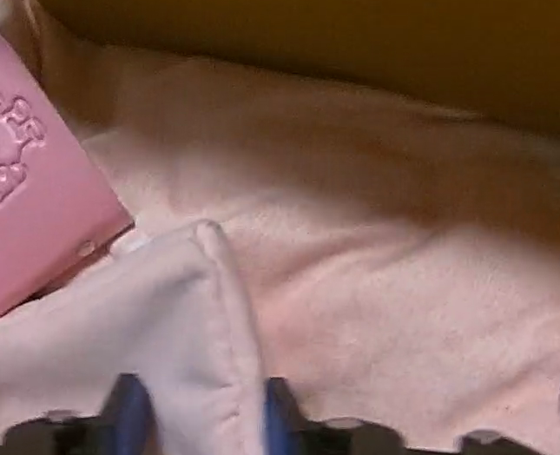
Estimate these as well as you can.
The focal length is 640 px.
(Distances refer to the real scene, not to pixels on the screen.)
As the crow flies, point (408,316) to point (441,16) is 7.6 cm.
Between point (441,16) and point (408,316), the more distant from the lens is point (408,316).
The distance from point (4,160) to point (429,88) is 11.8 cm.
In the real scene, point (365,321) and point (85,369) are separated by 7.3 cm, point to point.
